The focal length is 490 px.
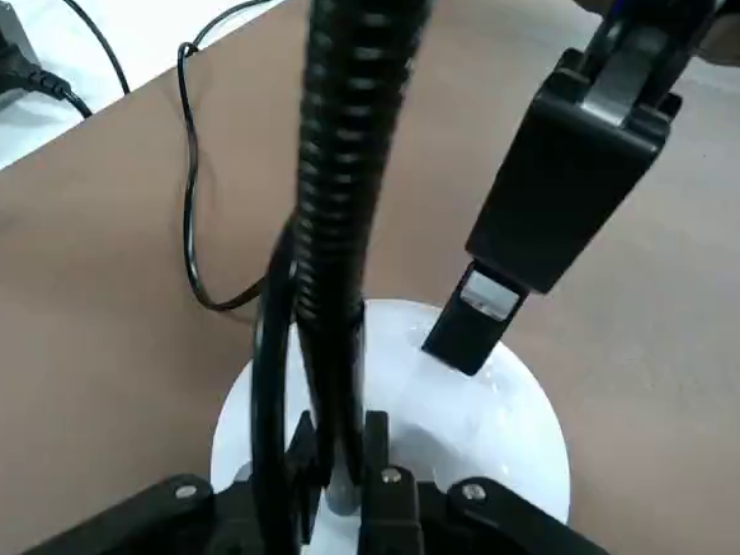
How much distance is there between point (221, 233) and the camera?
10.89 inches

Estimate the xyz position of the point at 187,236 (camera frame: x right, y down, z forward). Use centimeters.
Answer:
(-9.9, -2.2, 26.7)

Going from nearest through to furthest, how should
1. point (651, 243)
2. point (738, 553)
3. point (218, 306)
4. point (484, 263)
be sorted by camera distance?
point (484, 263) → point (738, 553) → point (218, 306) → point (651, 243)

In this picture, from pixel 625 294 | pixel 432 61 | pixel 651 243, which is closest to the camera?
pixel 625 294

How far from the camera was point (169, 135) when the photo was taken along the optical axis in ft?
1.09

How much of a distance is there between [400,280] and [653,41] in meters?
0.18

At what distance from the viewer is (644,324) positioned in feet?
0.83

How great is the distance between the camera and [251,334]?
23.3 cm

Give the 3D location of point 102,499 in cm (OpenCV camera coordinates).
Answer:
(-10.1, 8.4, 18.5)

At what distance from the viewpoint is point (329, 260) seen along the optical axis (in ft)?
0.23

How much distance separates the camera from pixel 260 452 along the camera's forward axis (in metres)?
0.09

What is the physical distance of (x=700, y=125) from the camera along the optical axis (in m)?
0.38

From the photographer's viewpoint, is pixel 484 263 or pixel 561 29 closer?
pixel 484 263

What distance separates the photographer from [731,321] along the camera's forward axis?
10.07 inches

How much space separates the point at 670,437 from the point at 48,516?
253mm

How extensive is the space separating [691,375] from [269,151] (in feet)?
0.89

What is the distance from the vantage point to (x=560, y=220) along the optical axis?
117 mm

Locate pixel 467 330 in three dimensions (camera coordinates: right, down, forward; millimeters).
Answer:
(36, 20, 184)

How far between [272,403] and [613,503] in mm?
174

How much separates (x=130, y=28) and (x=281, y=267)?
467mm

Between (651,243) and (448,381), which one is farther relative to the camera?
(651,243)

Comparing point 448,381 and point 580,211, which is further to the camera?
point 448,381

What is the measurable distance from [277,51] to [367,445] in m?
0.38
